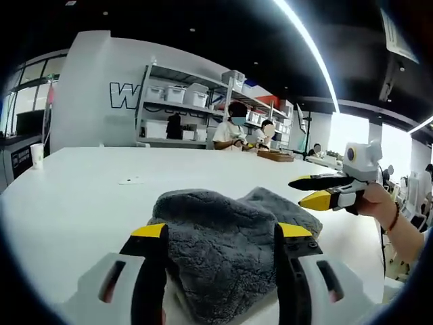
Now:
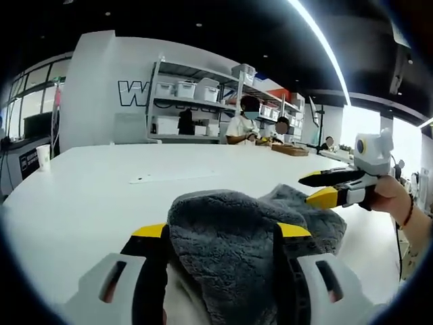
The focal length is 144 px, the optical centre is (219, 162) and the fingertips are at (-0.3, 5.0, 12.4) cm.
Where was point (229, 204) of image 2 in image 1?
[204, 201]
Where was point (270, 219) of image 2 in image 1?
[241, 216]
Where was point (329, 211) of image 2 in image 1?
[303, 212]
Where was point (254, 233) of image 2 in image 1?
[225, 226]
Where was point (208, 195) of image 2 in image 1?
[187, 193]
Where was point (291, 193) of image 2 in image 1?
[268, 195]
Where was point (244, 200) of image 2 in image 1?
[218, 198]
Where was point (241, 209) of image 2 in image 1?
[215, 206]
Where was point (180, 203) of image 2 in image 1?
[163, 199]
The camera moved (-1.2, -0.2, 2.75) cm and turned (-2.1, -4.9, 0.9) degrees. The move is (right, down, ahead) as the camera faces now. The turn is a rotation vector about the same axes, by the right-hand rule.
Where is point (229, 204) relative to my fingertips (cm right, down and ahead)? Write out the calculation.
In image 1: (204, 201)
Lens distortion: small
Without the rotation = (204, 201) rotated by (2.1, 4.9, -0.9) degrees = (217, 195)
Shift in x = 217 − 229 = -12 px
Pixels from centre = 217 − 219 = -2 px
Depth = (focal length × move right − pixels from centre × move ahead) ÷ shift = (144 × (-1.2) − (-2) × 2.75) ÷ (-12) = (-172.8 − (-5.5)) ÷ (-12) = -167.3 ÷ (-12) = 13.9 cm
Right of the camera ≈ 1.0 cm
Down from the camera ≈ 4.3 cm
Offset = (right, down, depth) − fingertips = (1.0, 4.3, 13.9) − (-0.3, 5.0, 12.4) = (1.3, -0.7, 1.5) cm
Would closing now pinch that exact spot? no
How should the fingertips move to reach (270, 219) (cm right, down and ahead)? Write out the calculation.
In image 1: (241, 216)
Lens distortion: too large to triangulate
Estimated depth ≈ 13.8 cm
Right of the camera ≈ 5.5 cm
Down from the camera ≈ 6.1 cm
Offset = (right, down, depth) − fingertips = (5.5, 6.1, 13.8) − (-0.3, 5.0, 12.4) = (5.8, 1.1, 1.4) cm
Would closing now pinch that exact spot? no
